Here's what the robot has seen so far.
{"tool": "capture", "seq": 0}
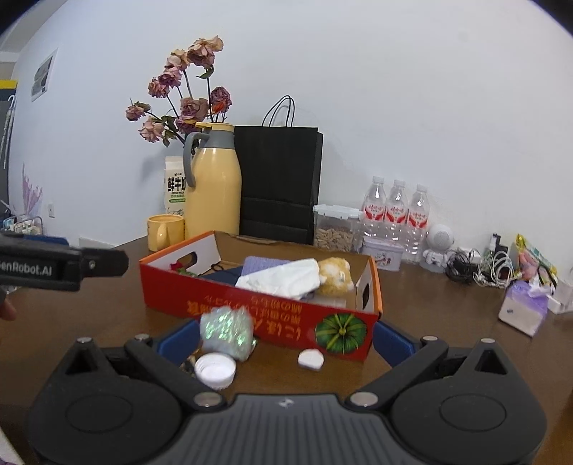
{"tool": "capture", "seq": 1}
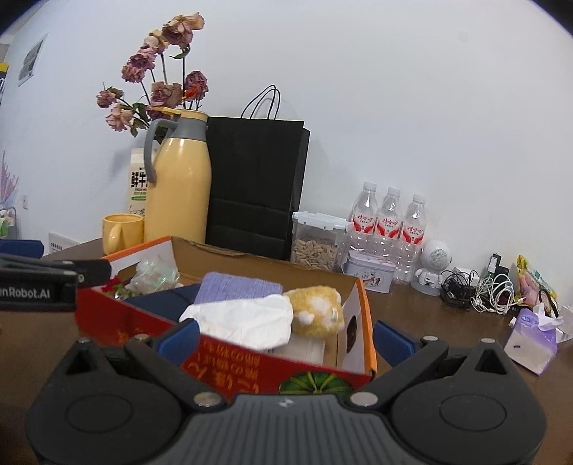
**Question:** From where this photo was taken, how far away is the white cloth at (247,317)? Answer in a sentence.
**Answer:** I'd estimate 238 mm.

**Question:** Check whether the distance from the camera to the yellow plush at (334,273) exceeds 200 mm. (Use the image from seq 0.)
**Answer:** yes

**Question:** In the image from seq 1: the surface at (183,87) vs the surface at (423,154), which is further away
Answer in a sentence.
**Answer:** My answer is the surface at (423,154).

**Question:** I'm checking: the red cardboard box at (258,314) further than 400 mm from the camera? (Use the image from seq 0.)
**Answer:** no

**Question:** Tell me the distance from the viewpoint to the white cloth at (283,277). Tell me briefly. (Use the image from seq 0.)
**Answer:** About 344 mm.

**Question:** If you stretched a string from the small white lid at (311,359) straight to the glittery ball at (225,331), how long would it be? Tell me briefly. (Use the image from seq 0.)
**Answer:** Just about 99 mm.

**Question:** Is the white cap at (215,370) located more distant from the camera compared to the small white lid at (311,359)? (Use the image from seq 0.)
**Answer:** no

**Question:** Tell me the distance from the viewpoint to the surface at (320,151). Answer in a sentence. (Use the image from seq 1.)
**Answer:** Its depth is about 626 mm.

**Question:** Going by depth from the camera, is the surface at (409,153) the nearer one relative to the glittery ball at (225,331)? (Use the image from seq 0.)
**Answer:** no

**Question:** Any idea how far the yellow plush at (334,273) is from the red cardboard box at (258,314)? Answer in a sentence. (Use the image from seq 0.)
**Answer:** My estimate is 112 mm.

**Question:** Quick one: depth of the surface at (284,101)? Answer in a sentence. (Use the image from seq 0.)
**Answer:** The depth is 697 mm.

